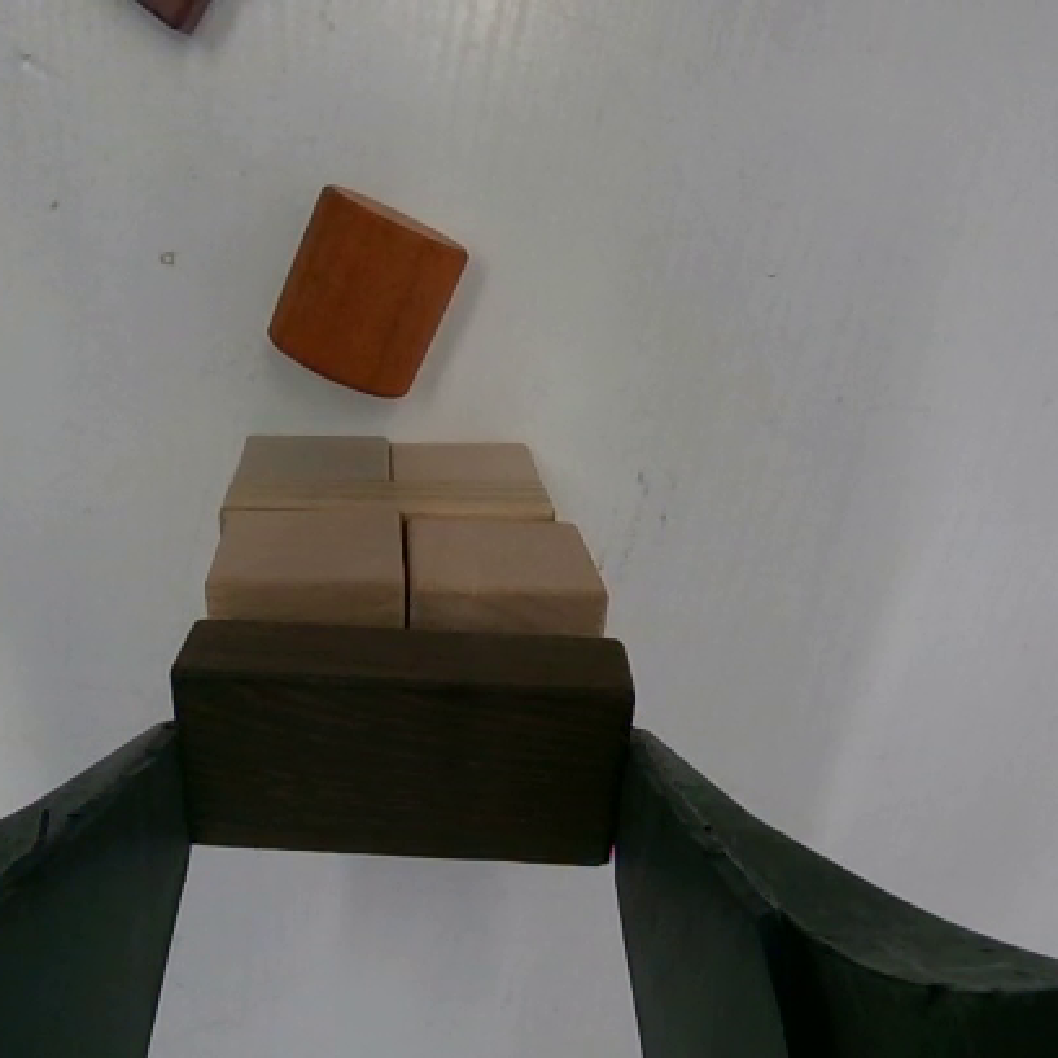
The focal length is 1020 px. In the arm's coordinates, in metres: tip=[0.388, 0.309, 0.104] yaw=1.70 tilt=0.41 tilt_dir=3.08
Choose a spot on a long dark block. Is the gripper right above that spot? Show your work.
Long dark block: pixel (403, 740)
Going straight down, the gripper lands at: (402, 742)
Gap right in the image ≈ 0.000 m
Gap up in the image ≈ 0.007 m
Image right, in the arm's axes = (cos(yaw), sin(yaw)) = (cos(1.70), sin(1.70)) = (-0.129, 0.992)
Image up, in the arm's axes = (-sin(yaw), cos(yaw)) = (-0.992, -0.129)
Move = gap right × image right + gap up × image up = 0.000 × (-0.129, 0.992) + 0.007 × (-0.992, -0.129) = (-0.007, -0.001) m
Target = tip + move = (0.388, 0.309) + (-0.007, -0.001) = (0.381, 0.308) m
Length of the move = √((-0.007)² + (-0.001)²) = 0.007 m
Lined up (within 0.02 m)? 0.007 < 0.02, so yes
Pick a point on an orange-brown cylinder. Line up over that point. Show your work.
Orange-brown cylinder: pixel (369, 291)
Going straight down, the gripper lands at: (402, 742)
Gap right in the image ≈ -0.002 m
Gap up in the image ≈ 0.055 m
Image right, in the arm's axes = (cos(yaw), sin(yaw)) = (cos(1.70), sin(1.70)) = (-0.129, 0.992)
Image up, in the arm's axes = (-sin(yaw), cos(yaw)) = (-0.992, -0.129)
Move = gap right × image right + gap up × image up = -0.002 × (-0.129, 0.992) + 0.055 × (-0.992, -0.129) = (-0.054, -0.009) m
Target = tip + move = (0.388, 0.309) + (-0.054, -0.009) = (0.334, 0.300) m
Length of the move = √((-0.054)² + (-0.009)²) = 0.055 m
Lined up before moving (within 0.02 m)? 0.055 ≥ 0.02, so no
